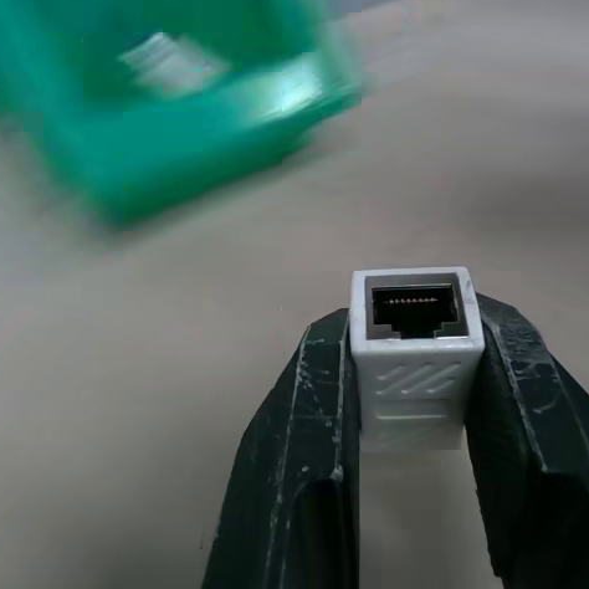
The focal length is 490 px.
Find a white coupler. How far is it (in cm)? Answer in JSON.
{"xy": [414, 339], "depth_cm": 7.7}
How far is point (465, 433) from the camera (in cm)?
8.7
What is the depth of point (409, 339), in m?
0.077
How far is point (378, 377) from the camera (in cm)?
7.9
